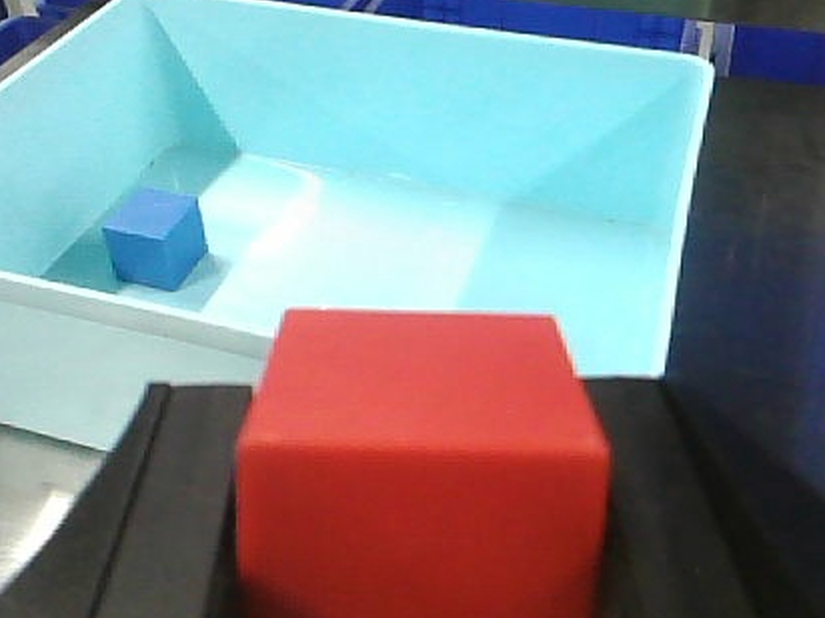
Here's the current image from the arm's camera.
Question: What's the actual width across the small blue cube at (151, 237)?
Options: 0.5 centimeters | 1.2 centimeters | 5.5 centimeters | 2.5 centimeters
Answer: 5.5 centimeters

Question: Depth to the red cube at (421, 501), please.
Options: 8.8 centimeters | 13.7 centimeters
Answer: 8.8 centimeters

Question: What distance separates the pale turquoise tub from the camera?
Options: 26.2 centimeters | 79.2 centimeters | 37.9 centimeters | 54.8 centimeters
Answer: 37.9 centimeters

